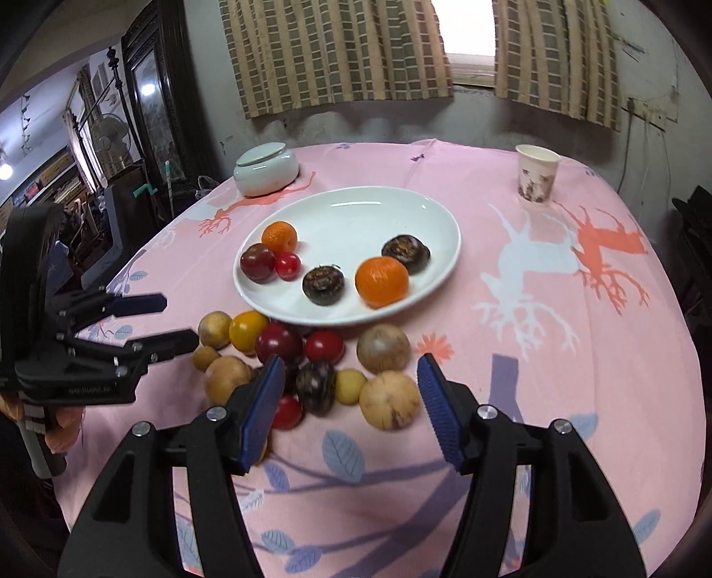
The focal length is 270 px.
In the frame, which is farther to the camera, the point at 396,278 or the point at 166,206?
the point at 166,206

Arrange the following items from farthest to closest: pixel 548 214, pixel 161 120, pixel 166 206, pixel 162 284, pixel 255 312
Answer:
1. pixel 166 206
2. pixel 161 120
3. pixel 162 284
4. pixel 548 214
5. pixel 255 312

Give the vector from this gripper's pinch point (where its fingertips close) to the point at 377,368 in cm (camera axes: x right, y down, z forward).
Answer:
(1.7, 2.2, 7.0)

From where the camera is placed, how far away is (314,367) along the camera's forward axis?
7.15 inches

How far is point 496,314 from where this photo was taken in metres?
0.227

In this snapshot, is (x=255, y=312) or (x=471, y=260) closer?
(x=255, y=312)

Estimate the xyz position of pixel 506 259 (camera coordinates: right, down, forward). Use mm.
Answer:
(172, -34, 270)

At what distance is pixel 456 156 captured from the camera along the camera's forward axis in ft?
1.561

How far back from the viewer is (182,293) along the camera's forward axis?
0.328 metres

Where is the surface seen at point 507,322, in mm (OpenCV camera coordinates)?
(139, 28, 218)

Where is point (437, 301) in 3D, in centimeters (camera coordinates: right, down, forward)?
(8.0, 1.1, 25.2)

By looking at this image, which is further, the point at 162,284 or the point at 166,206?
the point at 166,206

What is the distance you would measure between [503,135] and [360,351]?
100.5 centimetres

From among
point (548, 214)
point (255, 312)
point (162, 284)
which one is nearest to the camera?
point (255, 312)

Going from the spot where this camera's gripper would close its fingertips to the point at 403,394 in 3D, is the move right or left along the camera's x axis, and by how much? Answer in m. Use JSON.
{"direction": "right", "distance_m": 0.031}

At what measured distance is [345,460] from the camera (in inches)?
6.50

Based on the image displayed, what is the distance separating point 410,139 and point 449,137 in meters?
0.158

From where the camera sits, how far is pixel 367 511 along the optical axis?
136 mm

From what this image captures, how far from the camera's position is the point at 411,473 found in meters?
0.151

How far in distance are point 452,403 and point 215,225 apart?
488 millimetres

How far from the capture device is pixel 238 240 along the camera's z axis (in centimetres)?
39.2

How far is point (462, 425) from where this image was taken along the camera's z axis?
0.235 feet

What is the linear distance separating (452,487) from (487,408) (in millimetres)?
113

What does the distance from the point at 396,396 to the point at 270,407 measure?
9.3 centimetres

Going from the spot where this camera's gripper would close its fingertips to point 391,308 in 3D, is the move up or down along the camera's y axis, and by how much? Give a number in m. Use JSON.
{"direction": "up", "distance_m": 0.023}

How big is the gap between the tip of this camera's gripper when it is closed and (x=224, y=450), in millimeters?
78

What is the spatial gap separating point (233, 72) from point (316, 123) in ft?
1.835
